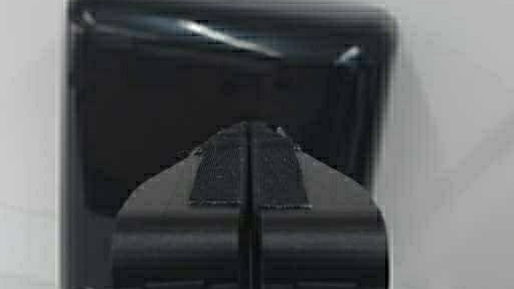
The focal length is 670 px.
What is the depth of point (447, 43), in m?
0.69
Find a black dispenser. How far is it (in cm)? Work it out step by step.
Location: (227, 102)
Endpoints: (61, 159), (374, 159)
Size in the image = 374 - 61 = 313 px
Actual size: about 29.8 cm
Distance = focal length * actual size / size in the image = 670 * 29.8 / 313 = 63.8 cm
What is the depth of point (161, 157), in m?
0.61
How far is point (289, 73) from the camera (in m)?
0.57
